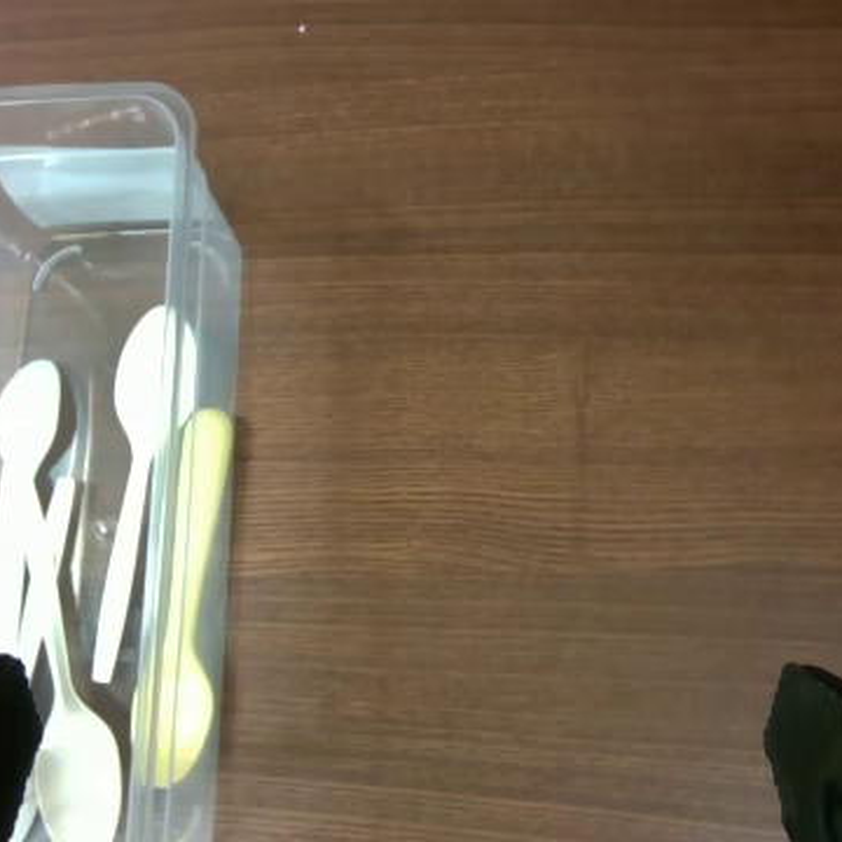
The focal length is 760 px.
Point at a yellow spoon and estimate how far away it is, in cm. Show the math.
Position in the image: (185, 693)
Edges: (162, 785), (226, 414)
Size in the image = sqrt((226 - 162)**2 + (785 - 414)**2) = 376 px
Real size ~ 15.5 cm
Distance from the camera = focal length * real size / size in the image = 760 * 15.5 / 376 = 31.3 cm
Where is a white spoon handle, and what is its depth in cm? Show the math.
Position in the image: (129, 522)
Edges: (100, 682), (142, 454)
Size in the image = sqrt((142 - 100)**2 + (682 - 454)**2) = 232 px
Real size ~ 10.2 cm
Distance from the camera = focal length * real size / size in the image = 760 * 10.2 / 232 = 33.4 cm
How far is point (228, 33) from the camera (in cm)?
40.2
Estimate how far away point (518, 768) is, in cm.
31.2
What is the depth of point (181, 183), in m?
0.277
